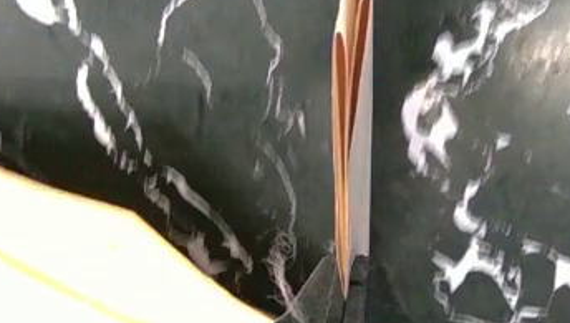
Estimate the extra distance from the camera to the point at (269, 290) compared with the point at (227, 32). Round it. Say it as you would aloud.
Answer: four centimetres
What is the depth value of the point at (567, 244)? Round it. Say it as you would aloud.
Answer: twenty-two centimetres
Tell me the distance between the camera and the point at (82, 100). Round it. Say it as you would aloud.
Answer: twenty-four centimetres
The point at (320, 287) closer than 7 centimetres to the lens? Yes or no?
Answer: no
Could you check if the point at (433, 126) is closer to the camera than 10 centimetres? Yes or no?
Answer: no
